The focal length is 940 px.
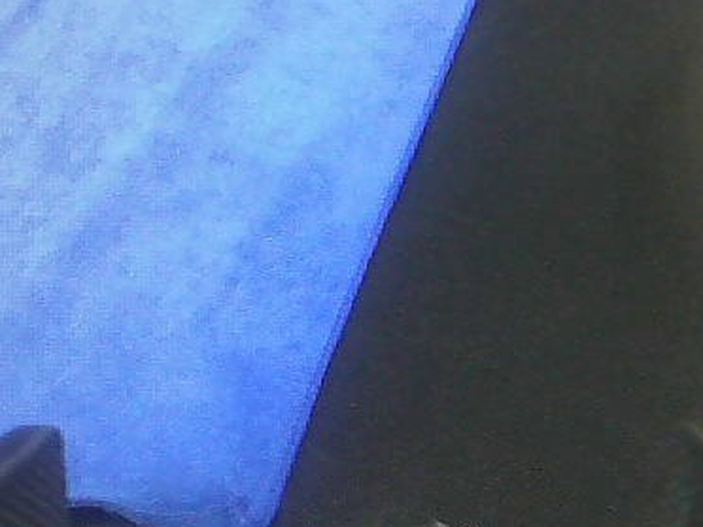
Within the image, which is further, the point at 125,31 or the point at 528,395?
the point at 125,31

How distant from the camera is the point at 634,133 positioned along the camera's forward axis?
58.3 cm

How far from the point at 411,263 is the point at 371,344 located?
0.058 metres

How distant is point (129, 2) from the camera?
648 millimetres

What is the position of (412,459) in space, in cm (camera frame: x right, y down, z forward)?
(2.9, 9.3, 45.0)

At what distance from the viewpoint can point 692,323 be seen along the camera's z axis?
498 millimetres

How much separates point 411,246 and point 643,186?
147mm

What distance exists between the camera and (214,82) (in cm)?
60.3

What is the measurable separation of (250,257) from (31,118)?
175 mm

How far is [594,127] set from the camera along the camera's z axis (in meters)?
0.585

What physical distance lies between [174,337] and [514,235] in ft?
0.644

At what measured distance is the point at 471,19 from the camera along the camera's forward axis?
2.120 ft

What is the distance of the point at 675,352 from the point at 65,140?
36.8cm

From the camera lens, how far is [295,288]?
1.662ft

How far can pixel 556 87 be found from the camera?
0.607m

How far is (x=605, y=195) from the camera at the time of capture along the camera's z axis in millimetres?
551

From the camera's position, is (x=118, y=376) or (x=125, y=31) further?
(x=125, y=31)

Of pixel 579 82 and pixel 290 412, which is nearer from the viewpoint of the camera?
pixel 290 412

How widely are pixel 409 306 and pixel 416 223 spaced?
0.058 metres

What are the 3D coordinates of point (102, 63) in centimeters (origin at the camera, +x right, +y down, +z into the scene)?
(-16.0, -12.9, 61.2)

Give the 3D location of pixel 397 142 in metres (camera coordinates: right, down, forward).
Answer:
(0.028, -0.074, 0.574)
